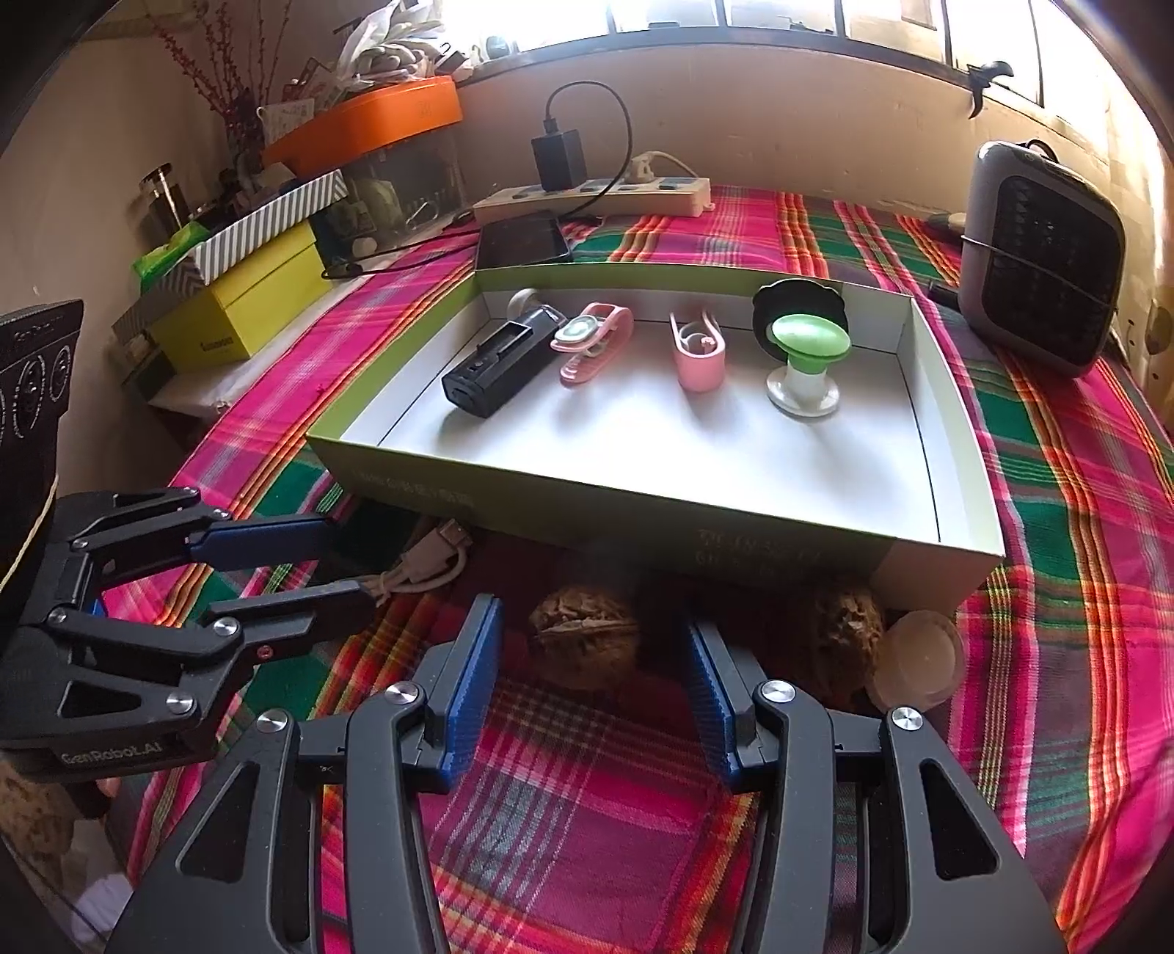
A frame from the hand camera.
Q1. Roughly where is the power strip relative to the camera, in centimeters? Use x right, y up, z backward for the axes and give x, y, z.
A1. (7.9, 27.2, -34.2)

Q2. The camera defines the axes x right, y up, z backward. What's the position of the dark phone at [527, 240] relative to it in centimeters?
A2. (-4.7, 21.2, -33.6)

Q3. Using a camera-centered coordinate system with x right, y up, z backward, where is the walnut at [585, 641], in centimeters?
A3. (0.0, -3.6, -10.6)

